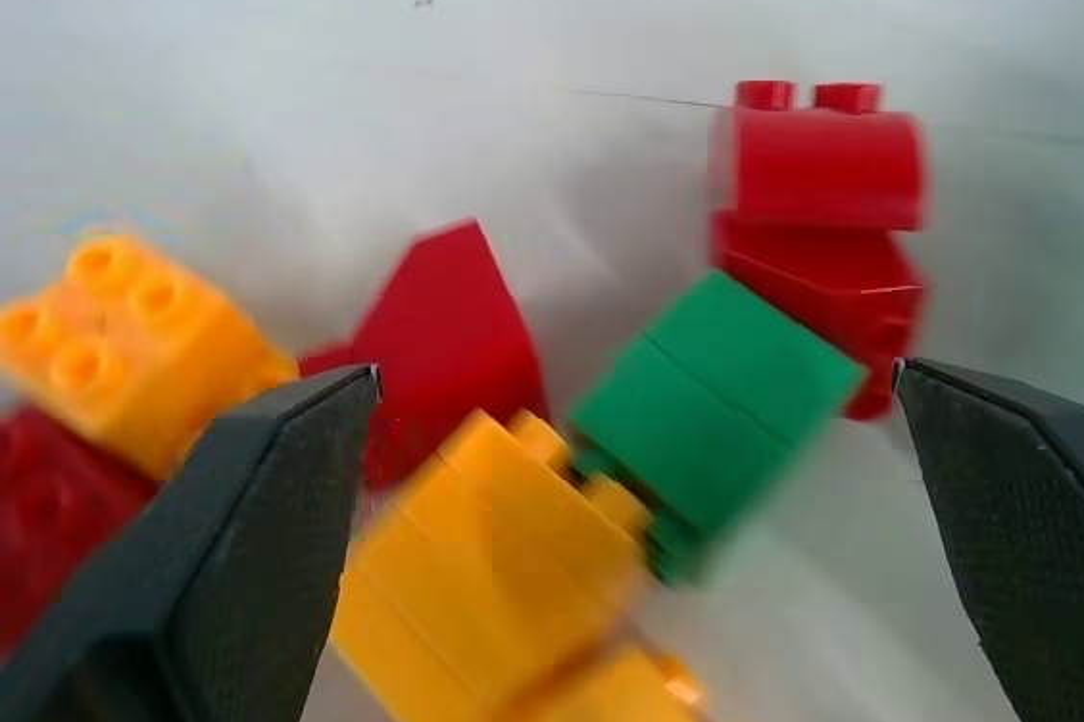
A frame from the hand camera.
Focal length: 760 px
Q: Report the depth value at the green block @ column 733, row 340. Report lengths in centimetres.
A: 11.9 cm
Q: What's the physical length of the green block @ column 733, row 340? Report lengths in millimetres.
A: 30 mm
